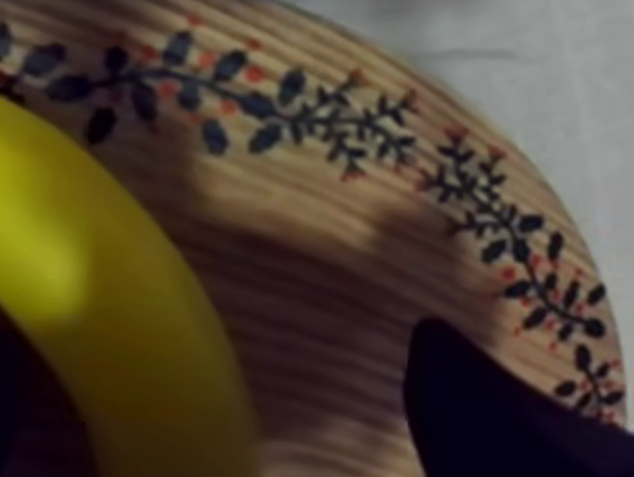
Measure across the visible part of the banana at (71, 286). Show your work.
Physical size ~ 2.8 cm
Endpoints: (16, 325), (158, 227)
Size in the image = sqrt((158 - 16)**2 + (325 - 227)**2) = 173 px
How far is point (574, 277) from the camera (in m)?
0.15
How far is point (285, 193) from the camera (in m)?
0.14
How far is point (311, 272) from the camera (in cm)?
14.0
